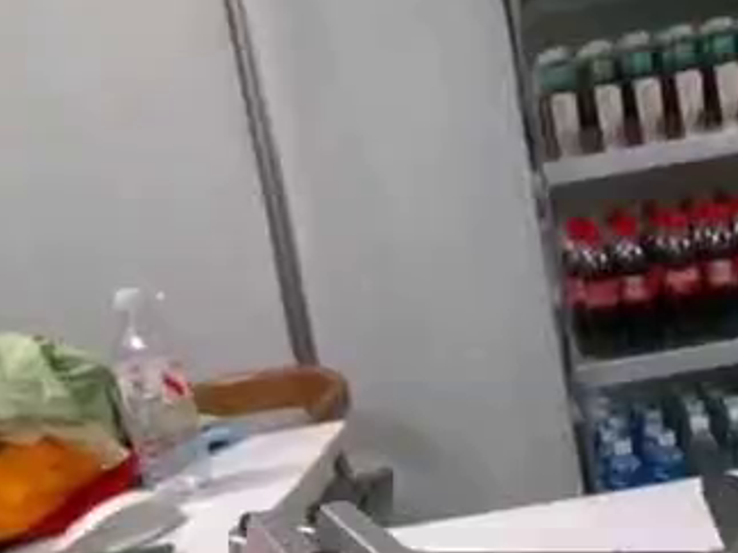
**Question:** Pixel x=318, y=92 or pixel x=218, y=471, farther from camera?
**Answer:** Pixel x=318, y=92

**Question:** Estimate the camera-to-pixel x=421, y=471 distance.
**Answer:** 1.94 m

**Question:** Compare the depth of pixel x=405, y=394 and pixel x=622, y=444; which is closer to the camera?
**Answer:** Pixel x=622, y=444

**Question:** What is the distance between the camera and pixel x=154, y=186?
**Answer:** 2.03 m

